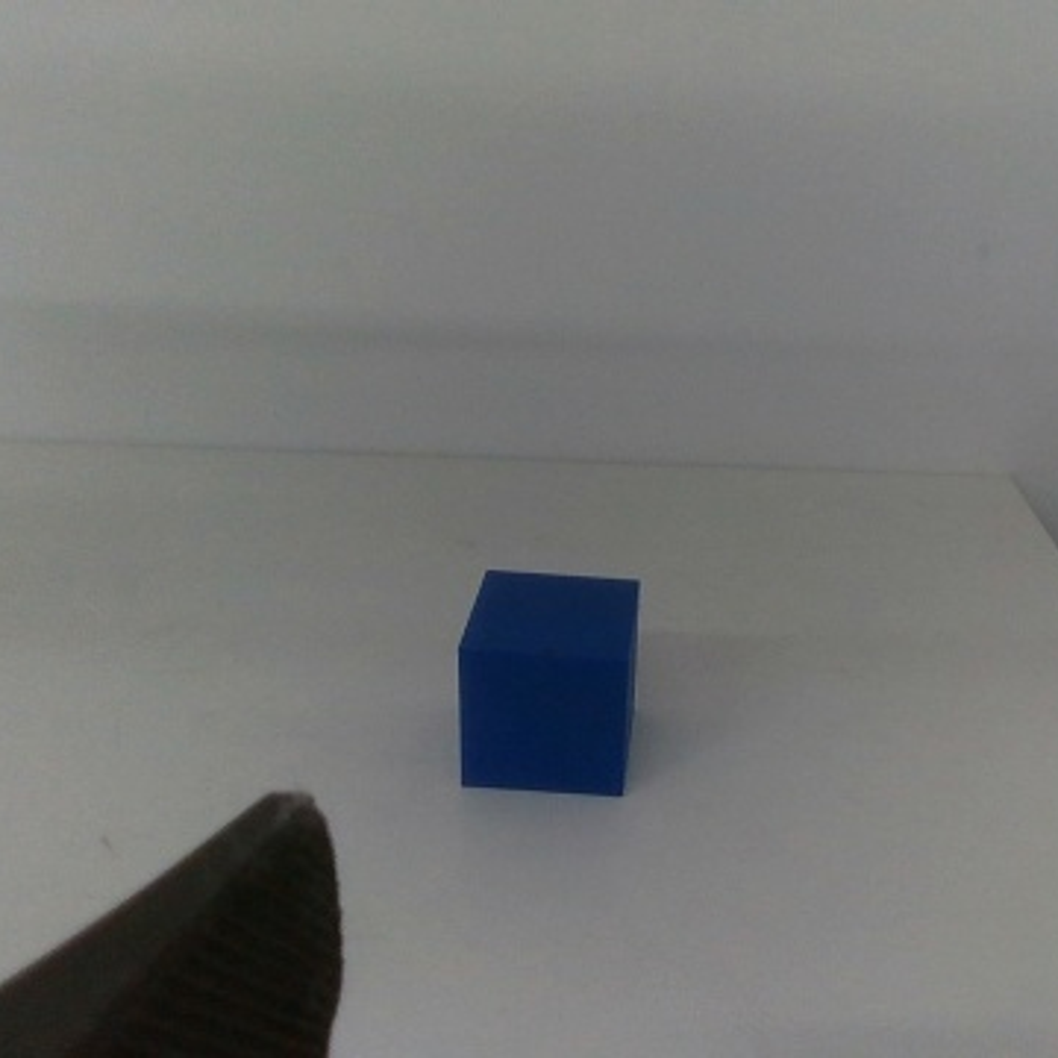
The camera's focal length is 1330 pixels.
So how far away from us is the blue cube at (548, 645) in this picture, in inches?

15.6 in

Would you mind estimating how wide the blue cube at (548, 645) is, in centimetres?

5.2 cm

